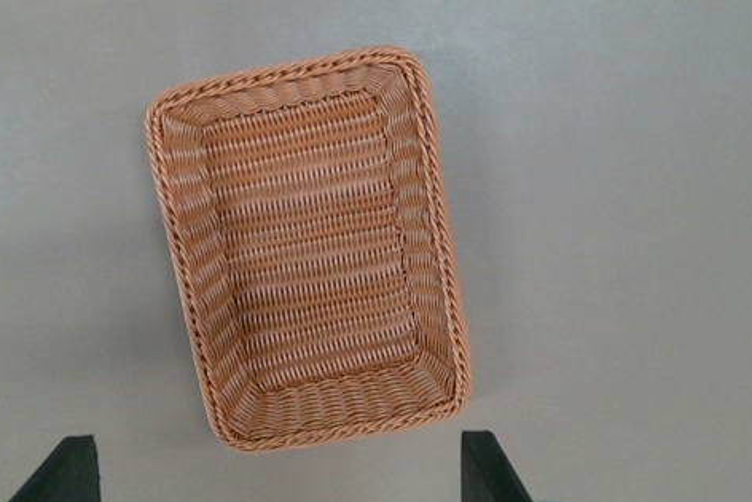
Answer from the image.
Q: How far must you still advance to be level with the basket at 303,246? A rough figure will do.
A: ~44 cm
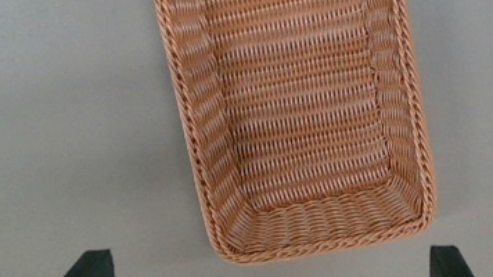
Q: How far must you still advance to be level with the basket at 294,85? A rough figure will do.
A: ~44 cm
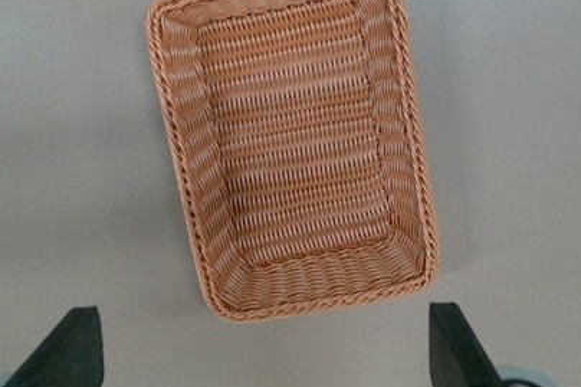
Q: How far must you still advance to be level with the basket at 291,138? A rough figure will do.
A: ~44 cm
